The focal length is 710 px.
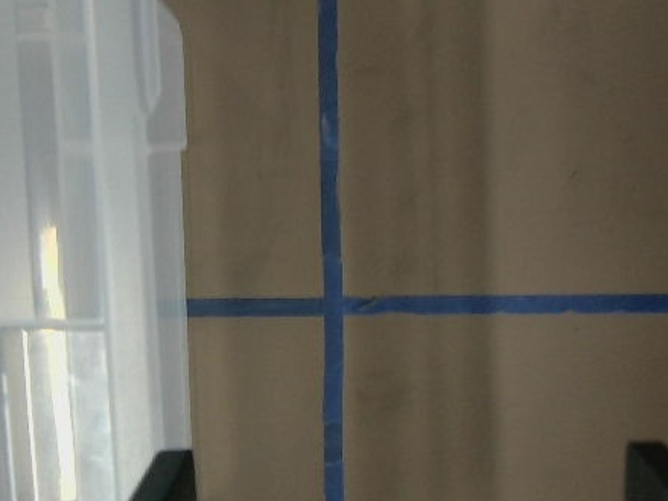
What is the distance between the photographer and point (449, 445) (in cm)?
37.9

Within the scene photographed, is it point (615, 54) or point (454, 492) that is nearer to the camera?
point (615, 54)

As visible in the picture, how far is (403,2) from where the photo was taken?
0.349 m

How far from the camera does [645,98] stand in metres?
0.348

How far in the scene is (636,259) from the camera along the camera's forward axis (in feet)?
1.178

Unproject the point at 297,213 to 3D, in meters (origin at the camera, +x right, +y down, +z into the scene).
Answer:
(-0.019, -0.019, 0.368)

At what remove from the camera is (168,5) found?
357 millimetres

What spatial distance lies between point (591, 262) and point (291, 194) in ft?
0.519

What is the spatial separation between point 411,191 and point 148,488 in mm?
253

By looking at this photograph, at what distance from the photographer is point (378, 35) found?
0.353 m

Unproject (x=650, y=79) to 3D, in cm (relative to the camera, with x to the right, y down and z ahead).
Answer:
(15.9, -8.5, 34.6)

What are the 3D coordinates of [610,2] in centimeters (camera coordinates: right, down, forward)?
(13.8, -12.4, 34.2)

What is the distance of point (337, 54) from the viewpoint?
35.5 cm

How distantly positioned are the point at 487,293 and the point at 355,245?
0.239 feet

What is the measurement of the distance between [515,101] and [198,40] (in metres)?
0.164

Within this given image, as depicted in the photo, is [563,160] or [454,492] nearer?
[563,160]

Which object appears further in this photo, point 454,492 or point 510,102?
point 454,492

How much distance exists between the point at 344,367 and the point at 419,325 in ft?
0.149

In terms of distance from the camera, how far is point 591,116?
1.152 feet

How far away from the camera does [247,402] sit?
383mm

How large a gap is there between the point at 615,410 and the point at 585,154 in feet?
0.440
